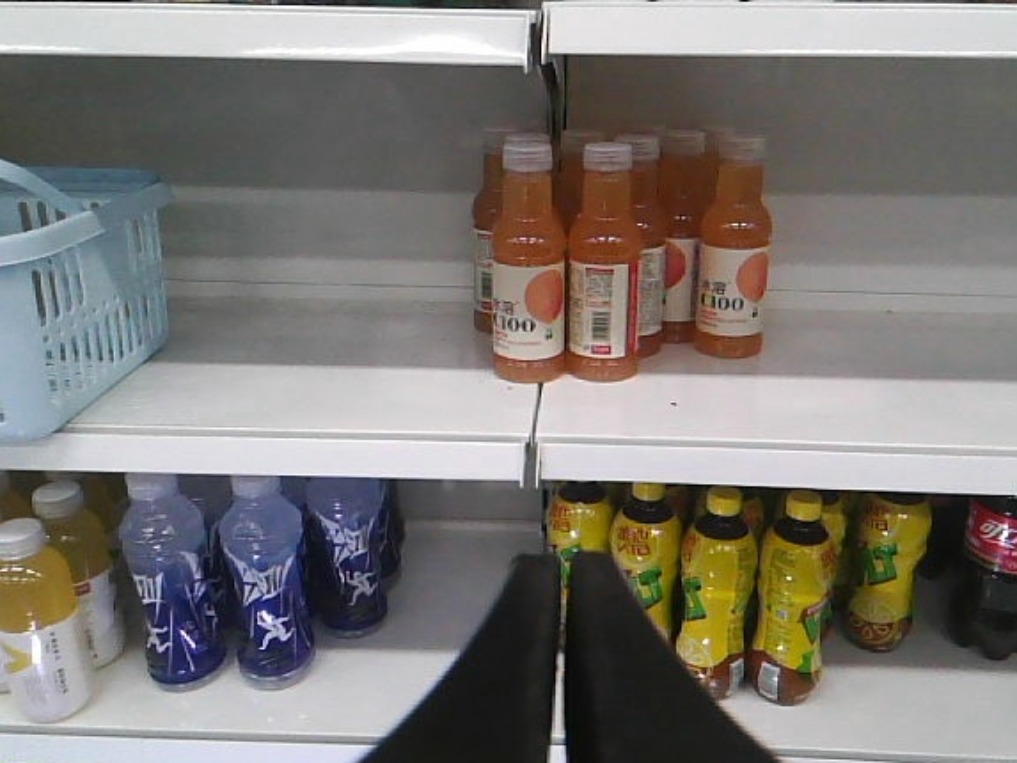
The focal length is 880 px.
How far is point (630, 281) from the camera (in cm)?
73.2
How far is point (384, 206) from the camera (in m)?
0.939
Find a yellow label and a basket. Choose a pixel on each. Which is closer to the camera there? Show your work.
Yellow label: at (717, 568), depth ≈ 77.0 cm
Basket: at (82, 300), depth ≈ 66.9 cm
Comparison: 66.9 < 77.0
Closer: basket
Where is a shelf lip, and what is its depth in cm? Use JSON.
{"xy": [584, 27], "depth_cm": 53.5}
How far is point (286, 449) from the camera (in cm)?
66.1
